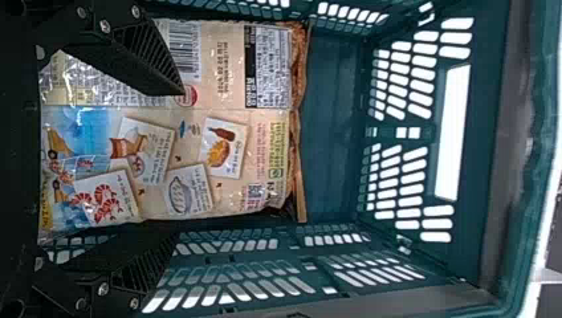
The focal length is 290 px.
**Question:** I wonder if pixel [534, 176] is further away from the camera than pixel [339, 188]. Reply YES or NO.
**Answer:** NO

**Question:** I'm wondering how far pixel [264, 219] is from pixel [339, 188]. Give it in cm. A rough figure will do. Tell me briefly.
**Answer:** roughly 8 cm

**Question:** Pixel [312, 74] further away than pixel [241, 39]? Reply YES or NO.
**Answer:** YES

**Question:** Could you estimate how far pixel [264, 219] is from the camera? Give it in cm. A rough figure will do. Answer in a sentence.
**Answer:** It's about 27 cm away.

